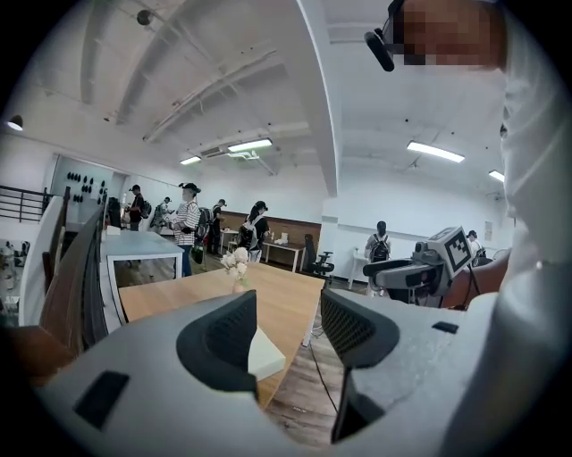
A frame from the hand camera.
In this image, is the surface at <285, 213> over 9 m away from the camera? No
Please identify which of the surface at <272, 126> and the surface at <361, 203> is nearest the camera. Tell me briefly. The surface at <272, 126>, by the look of it.
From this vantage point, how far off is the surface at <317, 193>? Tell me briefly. 3.73 m from the camera.
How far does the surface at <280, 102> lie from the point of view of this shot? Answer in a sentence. It's about 1.97 m away.
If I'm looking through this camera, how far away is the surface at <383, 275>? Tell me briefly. Looks like 0.18 m.
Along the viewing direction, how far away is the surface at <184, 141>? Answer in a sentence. I'd say 3.41 m.
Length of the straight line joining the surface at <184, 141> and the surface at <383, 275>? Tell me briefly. Approximately 5.63 m.
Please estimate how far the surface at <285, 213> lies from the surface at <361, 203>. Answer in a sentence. It's about 2.14 m.
